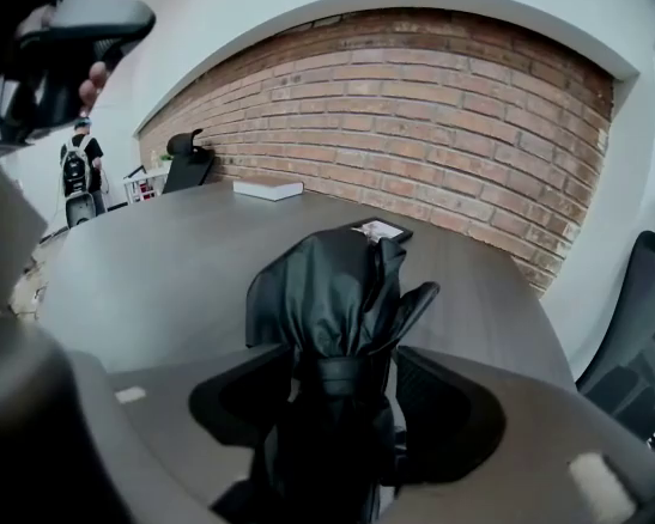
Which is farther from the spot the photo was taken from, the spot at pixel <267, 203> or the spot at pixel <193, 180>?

The spot at pixel <193, 180> is more distant.

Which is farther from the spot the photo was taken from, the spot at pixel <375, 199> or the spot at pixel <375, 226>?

The spot at pixel <375, 199> is more distant.

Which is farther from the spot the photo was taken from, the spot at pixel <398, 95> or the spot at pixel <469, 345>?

The spot at pixel <398, 95> is more distant.

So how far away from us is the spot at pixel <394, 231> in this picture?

The camera is 0.385 m from the spot at pixel <394, 231>.

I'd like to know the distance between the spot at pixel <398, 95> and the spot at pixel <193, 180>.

Somewhere around 1.082 m.

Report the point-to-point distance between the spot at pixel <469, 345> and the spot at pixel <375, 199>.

Approximately 0.507 m.

